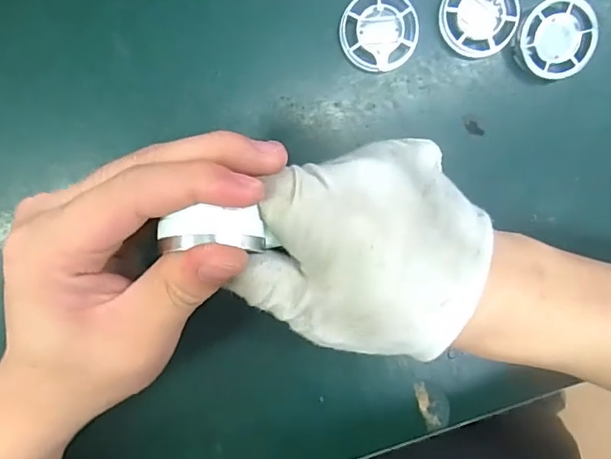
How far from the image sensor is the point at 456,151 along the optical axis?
0.280 m

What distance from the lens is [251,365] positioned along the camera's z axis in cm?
28.7

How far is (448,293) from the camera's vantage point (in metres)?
0.196

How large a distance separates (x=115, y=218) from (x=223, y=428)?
165mm

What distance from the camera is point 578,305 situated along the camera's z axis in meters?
0.215

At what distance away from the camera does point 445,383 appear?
31.7 centimetres

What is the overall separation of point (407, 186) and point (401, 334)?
0.183 ft

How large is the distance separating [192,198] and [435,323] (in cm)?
10.2

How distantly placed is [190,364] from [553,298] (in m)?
0.189

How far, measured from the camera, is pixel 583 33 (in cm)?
26.6

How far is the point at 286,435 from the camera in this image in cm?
28.6

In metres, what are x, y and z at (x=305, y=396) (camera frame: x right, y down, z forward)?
(0.000, 0.093, 0.289)

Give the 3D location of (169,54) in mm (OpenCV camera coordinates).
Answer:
(-70, -90, 265)

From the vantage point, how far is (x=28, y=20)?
259 mm

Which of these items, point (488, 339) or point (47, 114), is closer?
point (488, 339)

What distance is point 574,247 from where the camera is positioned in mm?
292

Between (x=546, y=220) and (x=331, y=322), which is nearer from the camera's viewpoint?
(x=331, y=322)

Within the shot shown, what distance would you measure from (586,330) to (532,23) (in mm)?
153

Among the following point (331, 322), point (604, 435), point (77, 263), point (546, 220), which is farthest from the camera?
point (604, 435)

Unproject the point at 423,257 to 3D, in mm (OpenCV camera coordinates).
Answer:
(43, 10, 188)

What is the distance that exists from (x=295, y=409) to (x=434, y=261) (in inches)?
5.54

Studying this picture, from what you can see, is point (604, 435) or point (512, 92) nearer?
point (512, 92)

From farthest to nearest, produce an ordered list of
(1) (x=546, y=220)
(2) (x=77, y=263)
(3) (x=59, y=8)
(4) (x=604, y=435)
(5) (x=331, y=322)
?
(4) (x=604, y=435)
(1) (x=546, y=220)
(3) (x=59, y=8)
(5) (x=331, y=322)
(2) (x=77, y=263)
